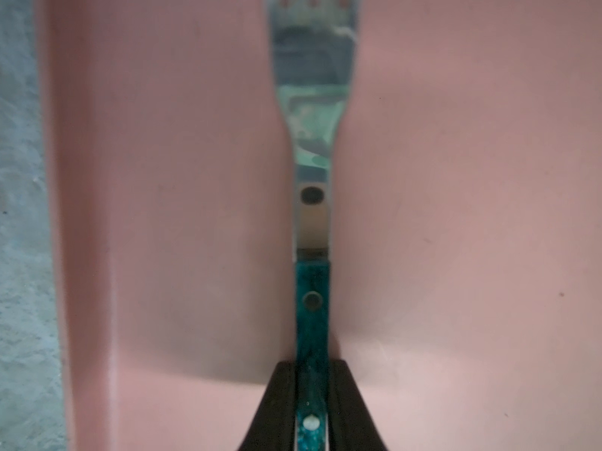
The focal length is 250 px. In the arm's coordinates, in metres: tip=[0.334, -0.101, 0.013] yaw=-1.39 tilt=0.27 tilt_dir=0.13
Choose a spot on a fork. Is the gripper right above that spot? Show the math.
Fork: at (311, 304)
Going straight down, the gripper lands at: (312, 370)
Offset right in the image ≈ -0.001 m
Offset up in the image ≈ 0.029 m
Image right, in the arm's axes = (cos(yaw), sin(yaw)) = (cos(-1.39), sin(-1.39)) = (0.180, -0.984)
Image up, in the arm's axes = (-sin(yaw), cos(yaw)) = (0.984, 0.180)
Move = offset right * image right + offset up * image up = -0.001 * (0.180, -0.984) + 0.029 * (0.984, 0.180) = (0.028, 0.006) m
New position = tip + move = (0.334, -0.101) + (0.028, 0.006) = (0.362, -0.095) m
Distance to move = sqrt(0.028^2 + 0.006^2) = 0.029 m
Lined up (within 0.02 m)? 0.029 >= 0.02, so no
